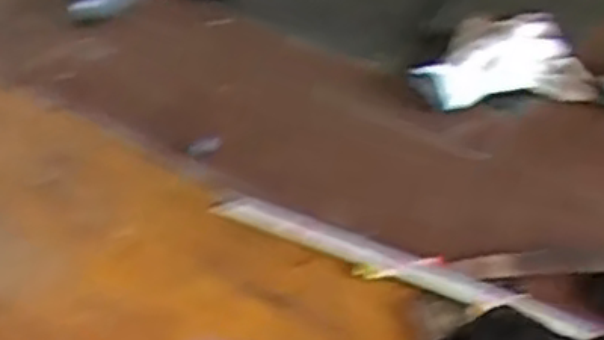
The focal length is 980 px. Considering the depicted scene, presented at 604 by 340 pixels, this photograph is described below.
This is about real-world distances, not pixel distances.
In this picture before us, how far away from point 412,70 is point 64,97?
43.8 cm

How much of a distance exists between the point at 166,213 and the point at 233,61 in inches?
8.94

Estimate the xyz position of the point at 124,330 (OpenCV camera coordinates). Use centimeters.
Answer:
(-16.9, 15.2, 93.3)

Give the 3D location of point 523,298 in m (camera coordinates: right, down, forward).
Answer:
(0.207, 0.120, 0.924)

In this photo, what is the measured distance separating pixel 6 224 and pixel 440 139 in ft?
1.604

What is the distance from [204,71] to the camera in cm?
116.2

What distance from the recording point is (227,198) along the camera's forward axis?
102.6 centimetres

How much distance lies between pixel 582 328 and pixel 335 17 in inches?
23.73

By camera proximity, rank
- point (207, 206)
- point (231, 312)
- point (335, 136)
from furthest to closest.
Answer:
point (335, 136), point (207, 206), point (231, 312)

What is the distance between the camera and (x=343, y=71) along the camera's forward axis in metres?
1.172

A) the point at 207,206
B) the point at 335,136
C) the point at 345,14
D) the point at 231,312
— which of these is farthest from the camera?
the point at 345,14

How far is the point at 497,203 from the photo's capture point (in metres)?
1.094

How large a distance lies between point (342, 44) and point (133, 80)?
29.6 centimetres

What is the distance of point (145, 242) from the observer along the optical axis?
101.1 cm

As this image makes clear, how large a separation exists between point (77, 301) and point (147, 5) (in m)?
0.491

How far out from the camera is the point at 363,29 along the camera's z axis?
131.6 cm

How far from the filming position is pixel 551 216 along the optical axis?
1077 millimetres

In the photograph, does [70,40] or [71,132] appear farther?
[70,40]

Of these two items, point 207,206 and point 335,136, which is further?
point 335,136

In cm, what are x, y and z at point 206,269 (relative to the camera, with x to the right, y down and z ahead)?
(-9.6, 10.0, 98.6)

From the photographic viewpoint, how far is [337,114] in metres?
1.159

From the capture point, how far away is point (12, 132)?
1.135m
